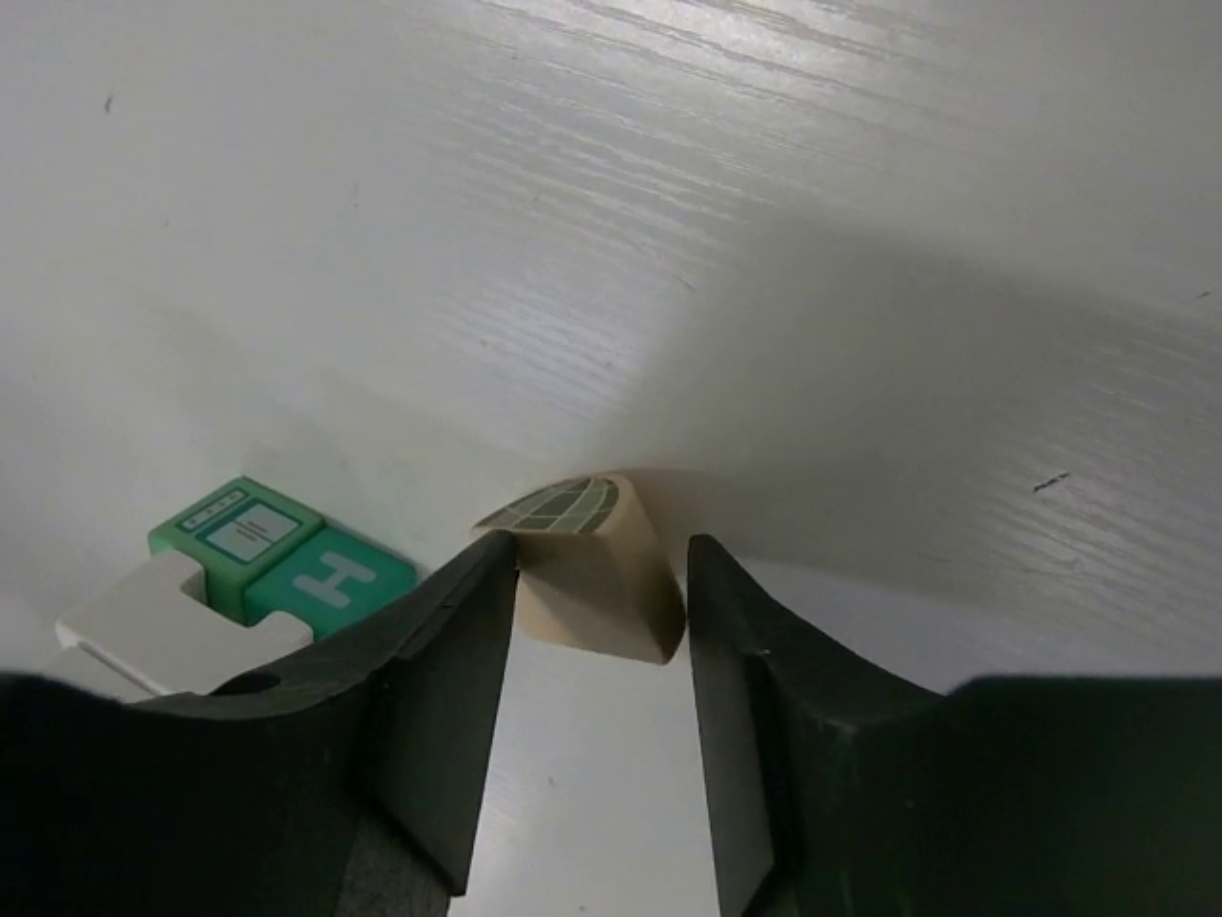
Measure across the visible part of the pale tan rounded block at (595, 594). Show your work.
True span ≈ 3.7 cm
Edge pixels: (544, 489), (625, 656)
Span in pixels = √((625 − 544)² + (656 − 489)²) = 186 px
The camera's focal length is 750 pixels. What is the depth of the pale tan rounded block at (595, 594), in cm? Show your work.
Distance from the camera = focal length × true span / span in pixels = 750 × 3.7 / 186 = 14.9 cm
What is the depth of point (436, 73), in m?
0.129
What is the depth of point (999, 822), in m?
0.032
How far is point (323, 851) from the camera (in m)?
0.062
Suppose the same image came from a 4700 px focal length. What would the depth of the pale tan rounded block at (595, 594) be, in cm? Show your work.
Distance from the camera = focal length × true span / span in pixels = 4700 × 3.7 / 186 = 93.5 cm
